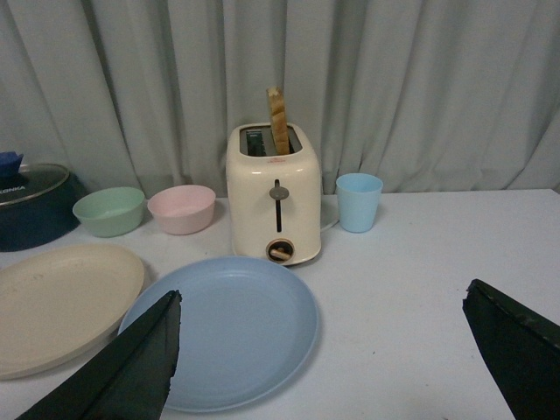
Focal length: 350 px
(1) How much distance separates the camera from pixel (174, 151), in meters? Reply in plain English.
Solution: The picture puts pixel (174, 151) at a depth of 0.613 metres.
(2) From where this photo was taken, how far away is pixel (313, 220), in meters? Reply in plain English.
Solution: The depth of pixel (313, 220) is 0.475 metres.
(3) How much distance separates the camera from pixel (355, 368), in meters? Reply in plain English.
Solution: Relative to the camera, pixel (355, 368) sits at a depth of 0.362 metres.
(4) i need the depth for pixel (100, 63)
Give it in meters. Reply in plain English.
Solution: In this image, the depth of pixel (100, 63) is roughly 0.530 metres.
